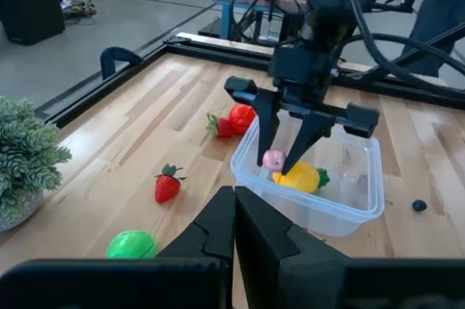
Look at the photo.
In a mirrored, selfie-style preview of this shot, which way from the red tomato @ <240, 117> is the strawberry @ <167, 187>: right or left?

right

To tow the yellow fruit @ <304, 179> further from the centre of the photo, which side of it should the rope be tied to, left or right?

right

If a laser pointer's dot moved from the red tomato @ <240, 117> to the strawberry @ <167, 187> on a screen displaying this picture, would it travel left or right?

left

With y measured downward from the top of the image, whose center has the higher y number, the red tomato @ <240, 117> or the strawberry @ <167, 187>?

the strawberry

